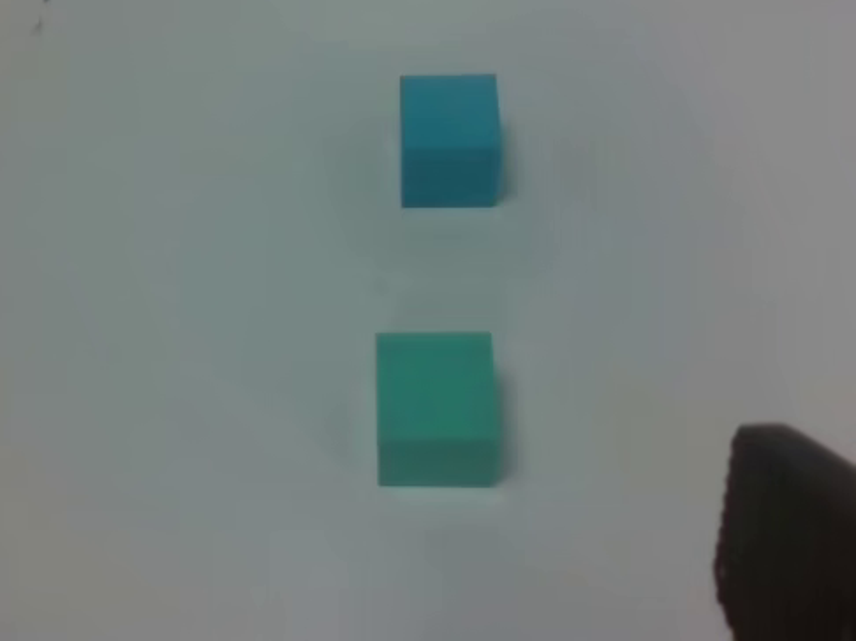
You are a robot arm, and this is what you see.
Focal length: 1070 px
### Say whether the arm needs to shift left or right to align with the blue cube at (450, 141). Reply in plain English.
Right, as far as I can tell.

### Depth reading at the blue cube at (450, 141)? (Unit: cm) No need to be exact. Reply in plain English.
The blue cube at (450, 141) sits about 38 centimetres away.

